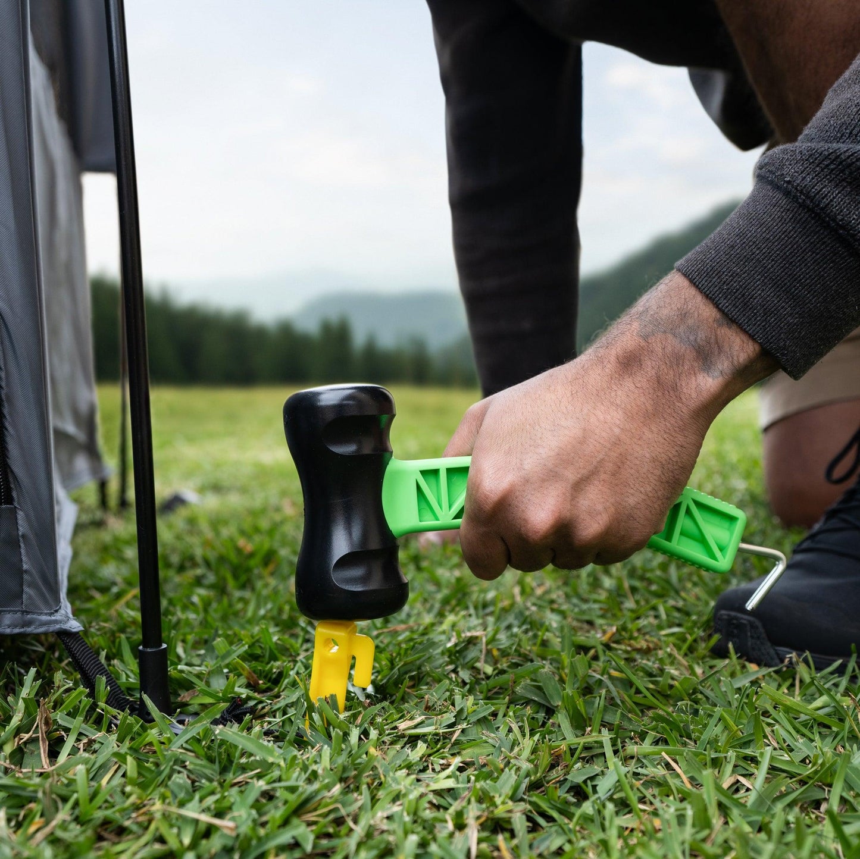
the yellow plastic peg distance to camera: 611 millimeters
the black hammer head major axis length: 120 millimeters
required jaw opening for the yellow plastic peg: 31 millimeters
